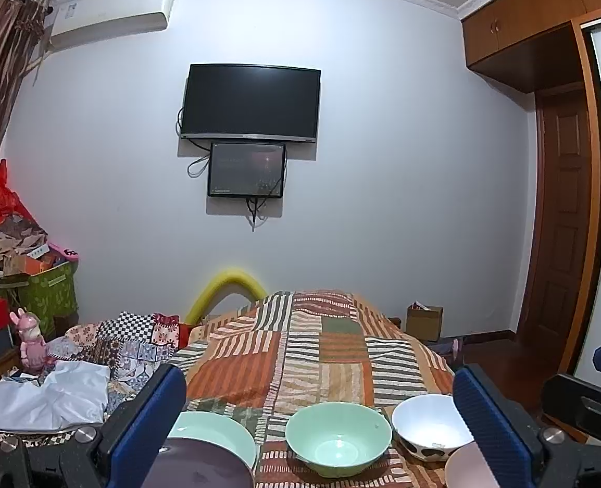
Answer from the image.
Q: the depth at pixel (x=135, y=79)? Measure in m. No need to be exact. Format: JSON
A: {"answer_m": 1.52}
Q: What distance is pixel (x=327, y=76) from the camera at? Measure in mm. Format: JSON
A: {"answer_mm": 1693}
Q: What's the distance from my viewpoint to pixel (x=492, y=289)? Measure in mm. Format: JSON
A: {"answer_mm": 2070}
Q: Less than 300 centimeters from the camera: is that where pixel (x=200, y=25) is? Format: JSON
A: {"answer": true}
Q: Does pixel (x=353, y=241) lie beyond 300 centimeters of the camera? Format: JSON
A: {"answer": false}
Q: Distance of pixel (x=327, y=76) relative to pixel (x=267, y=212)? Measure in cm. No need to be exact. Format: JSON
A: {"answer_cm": 87}
